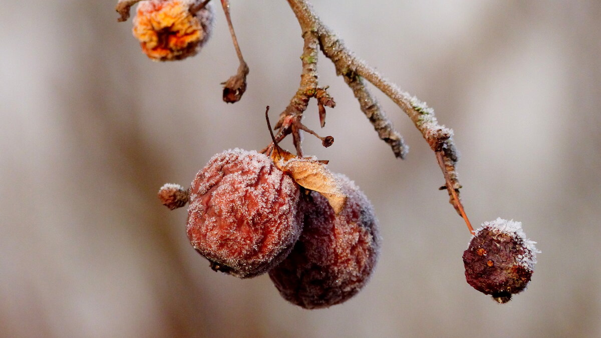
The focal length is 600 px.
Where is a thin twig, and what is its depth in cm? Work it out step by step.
Position in the image: (305, 79)
Opposite edges: (279, 127), (313, 32)
Size in pixels = √((313 − 279)² + (127 − 32)²) = 101 px
Actual size ≈ 1.9 cm
Distance = focal length × actual size / size in pixels = 600 × 1.9 / 101 = 11.3 cm
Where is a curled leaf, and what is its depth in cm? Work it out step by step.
Position in the image: (316, 180)
Opposite edges: (290, 158), (345, 203)
Size in pixels = √((345 − 290)² + (203 − 158)²) = 71 px
Actual size ≈ 1.3 cm
Distance = focal length × actual size / size in pixels = 600 × 1.3 / 71 = 11.0 cm
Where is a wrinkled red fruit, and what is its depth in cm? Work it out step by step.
Position in the image: (330, 251)
Opposite edges: (299, 305), (363, 194)
Size in pixels = √((363 − 299)² + (305 − 194)²) = 128 px
Actual size ≈ 2.6 cm
Distance = focal length × actual size / size in pixels = 600 × 2.6 / 128 = 12.2 cm
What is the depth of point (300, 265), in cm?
11.9
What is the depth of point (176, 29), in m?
0.111
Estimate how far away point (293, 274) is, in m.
0.121
